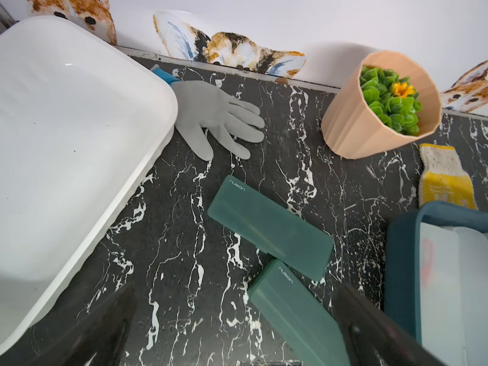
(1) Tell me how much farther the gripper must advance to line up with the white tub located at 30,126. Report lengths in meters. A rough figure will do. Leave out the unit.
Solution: 0.24
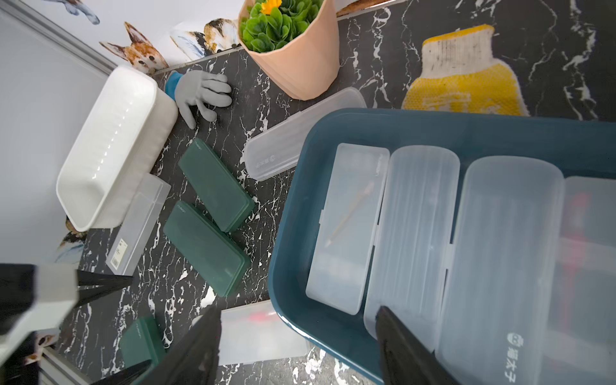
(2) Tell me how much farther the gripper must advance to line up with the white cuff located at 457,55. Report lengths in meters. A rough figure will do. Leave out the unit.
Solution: 0.27
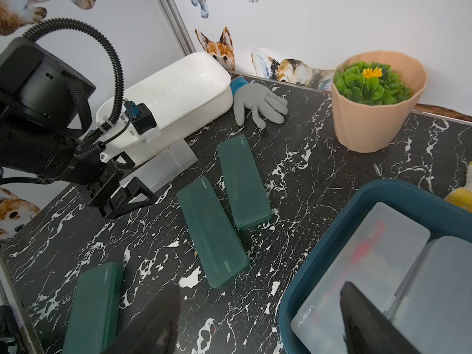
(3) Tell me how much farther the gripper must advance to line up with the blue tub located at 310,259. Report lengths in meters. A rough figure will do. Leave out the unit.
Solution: 0.13
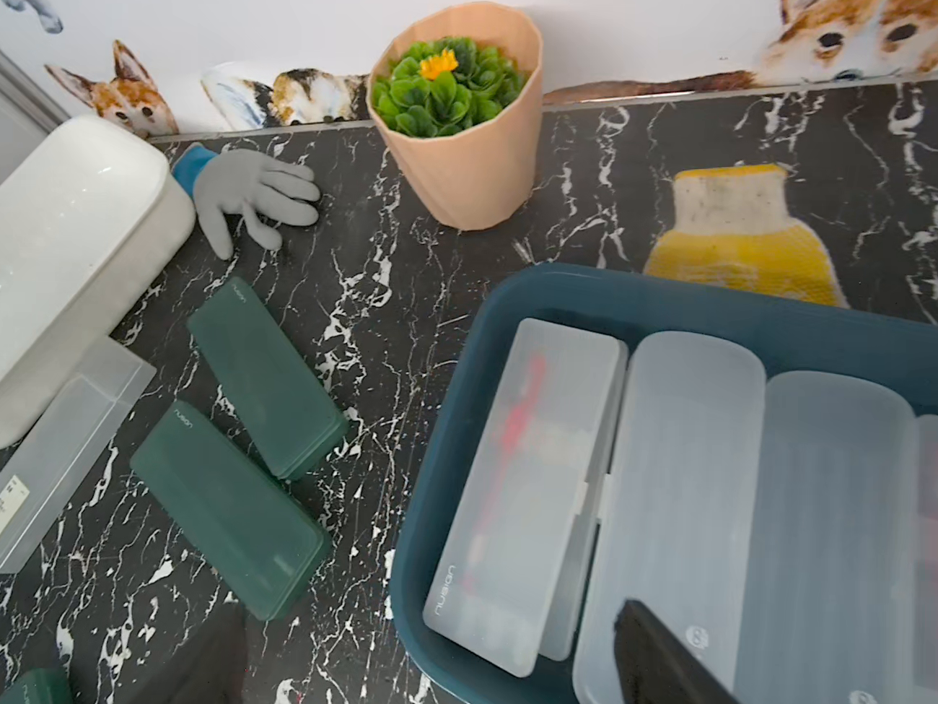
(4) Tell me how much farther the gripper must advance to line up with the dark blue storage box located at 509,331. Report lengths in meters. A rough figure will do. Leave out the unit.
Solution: 0.25
